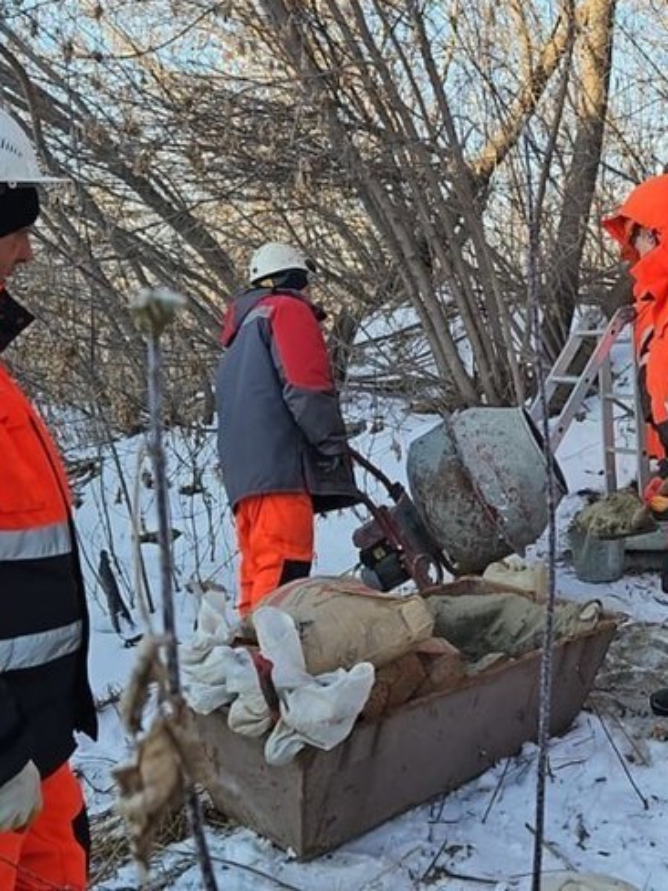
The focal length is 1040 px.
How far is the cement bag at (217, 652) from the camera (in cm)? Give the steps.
Edge pixels: (223, 592), (262, 714)
Actual size ≈ 39.6 cm
Size in the image = √((262 − 223)² + (714 − 592)²) = 128 px
Depth = focal length × actual size ÷ size in the image = 1040 × 39.6 ÷ 128 = 321.8 cm
